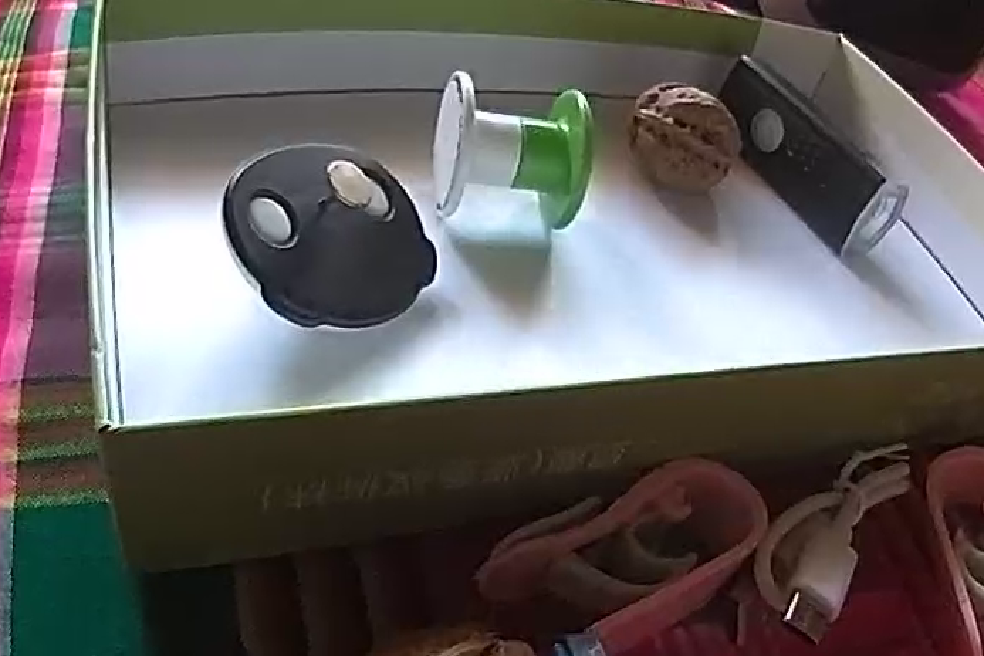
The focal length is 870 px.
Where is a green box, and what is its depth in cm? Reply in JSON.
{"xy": [540, 453], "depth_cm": 13.5}
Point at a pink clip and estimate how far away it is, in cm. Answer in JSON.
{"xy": [625, 553], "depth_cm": 13.7}
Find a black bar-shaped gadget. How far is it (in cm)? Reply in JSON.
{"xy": [817, 176], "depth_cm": 21.9}
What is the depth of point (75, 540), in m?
0.137
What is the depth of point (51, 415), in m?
0.151
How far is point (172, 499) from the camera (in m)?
0.121
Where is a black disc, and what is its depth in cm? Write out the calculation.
Location: (330, 233)
Opposite edges: (275, 149), (383, 325)
Size in pixels = √((383 − 275)² + (325 − 149)²) = 206 px
True size ≈ 4.0 cm
Depth = focal length × true size / size in pixels = 870 × 4.0 / 206 = 16.9 cm
